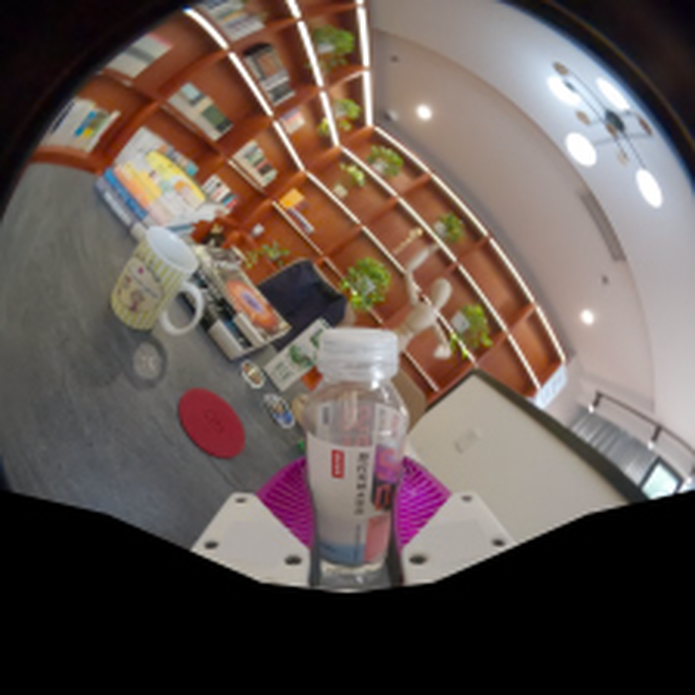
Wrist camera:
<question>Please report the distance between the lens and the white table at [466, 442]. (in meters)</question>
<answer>approximately 0.906 meters</answer>
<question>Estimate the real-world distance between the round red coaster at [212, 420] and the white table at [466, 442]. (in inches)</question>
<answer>approximately 36.2 inches</answer>
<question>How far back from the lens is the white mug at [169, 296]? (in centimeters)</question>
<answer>approximately 24.0 centimeters</answer>
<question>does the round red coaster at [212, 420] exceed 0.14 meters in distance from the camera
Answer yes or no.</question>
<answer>yes</answer>
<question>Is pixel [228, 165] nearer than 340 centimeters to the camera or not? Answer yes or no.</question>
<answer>yes</answer>
